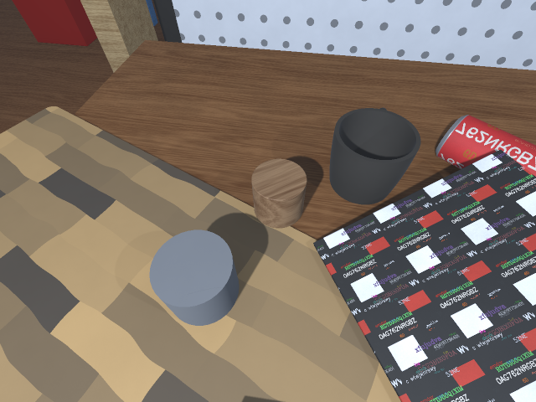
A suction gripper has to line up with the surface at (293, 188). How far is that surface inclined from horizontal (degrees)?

Roughly 0 degrees.

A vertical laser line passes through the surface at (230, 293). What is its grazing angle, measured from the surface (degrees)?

Roughly 0 degrees.

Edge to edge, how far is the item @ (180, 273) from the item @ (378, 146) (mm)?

Roughly 134 millimeters.

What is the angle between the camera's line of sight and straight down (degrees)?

Roughly 37 degrees.

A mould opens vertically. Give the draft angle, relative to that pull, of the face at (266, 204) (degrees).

Roughly 0 degrees.

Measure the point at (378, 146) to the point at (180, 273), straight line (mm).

Roughly 247 millimeters.

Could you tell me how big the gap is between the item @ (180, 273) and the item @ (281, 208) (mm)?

Roughly 54 millimeters.

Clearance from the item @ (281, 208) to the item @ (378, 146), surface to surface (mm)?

Roughly 36 millimeters.

